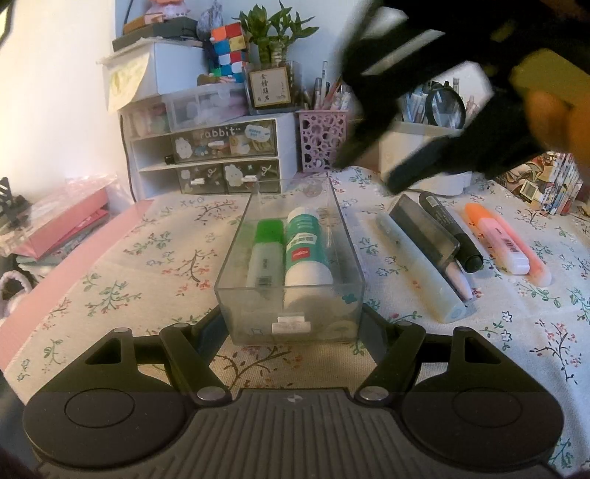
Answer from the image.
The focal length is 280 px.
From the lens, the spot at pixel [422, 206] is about 9.9 in away.
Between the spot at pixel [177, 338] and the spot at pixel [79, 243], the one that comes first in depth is the spot at pixel [177, 338].
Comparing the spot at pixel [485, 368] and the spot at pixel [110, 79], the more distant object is the spot at pixel [110, 79].
